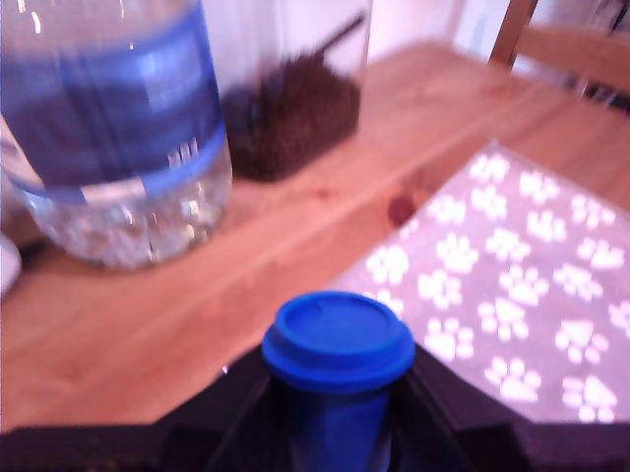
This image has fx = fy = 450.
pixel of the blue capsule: (337, 342)
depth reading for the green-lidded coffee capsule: green-lidded coffee capsule not found
